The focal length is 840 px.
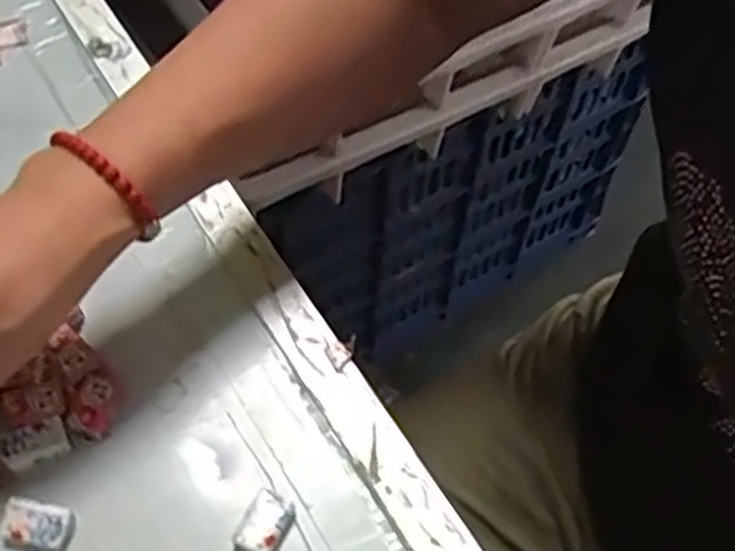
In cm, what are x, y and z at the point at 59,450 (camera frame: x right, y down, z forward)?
(-12.9, 7.4, 34.7)

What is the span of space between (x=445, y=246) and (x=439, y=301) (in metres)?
0.14

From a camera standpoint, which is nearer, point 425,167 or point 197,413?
point 197,413

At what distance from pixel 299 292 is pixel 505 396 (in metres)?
0.15

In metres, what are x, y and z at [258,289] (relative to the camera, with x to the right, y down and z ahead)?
(-0.052, 0.007, 0.403)

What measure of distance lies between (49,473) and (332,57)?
0.21 metres

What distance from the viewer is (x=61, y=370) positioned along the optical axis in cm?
36.3

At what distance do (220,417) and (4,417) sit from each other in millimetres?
91

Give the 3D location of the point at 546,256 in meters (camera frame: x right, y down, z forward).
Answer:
(0.258, -0.025, 1.228)

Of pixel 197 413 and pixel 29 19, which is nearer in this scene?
pixel 197 413

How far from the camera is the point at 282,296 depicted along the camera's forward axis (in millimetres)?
397

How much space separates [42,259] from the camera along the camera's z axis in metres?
0.30

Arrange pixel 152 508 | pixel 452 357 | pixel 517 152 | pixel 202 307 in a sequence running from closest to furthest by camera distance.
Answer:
pixel 152 508 → pixel 202 307 → pixel 517 152 → pixel 452 357

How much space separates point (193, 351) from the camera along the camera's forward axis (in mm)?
383

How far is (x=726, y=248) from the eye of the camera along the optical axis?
0.860ft

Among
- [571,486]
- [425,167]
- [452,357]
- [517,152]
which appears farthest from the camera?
[452,357]

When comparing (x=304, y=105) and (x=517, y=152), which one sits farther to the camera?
(x=517, y=152)

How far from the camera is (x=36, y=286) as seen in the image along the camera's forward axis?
0.965ft

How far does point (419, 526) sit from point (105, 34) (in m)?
0.33

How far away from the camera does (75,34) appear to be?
499 millimetres

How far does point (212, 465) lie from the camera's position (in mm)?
354

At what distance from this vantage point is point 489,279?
3.871 feet

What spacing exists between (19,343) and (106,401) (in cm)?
6.2
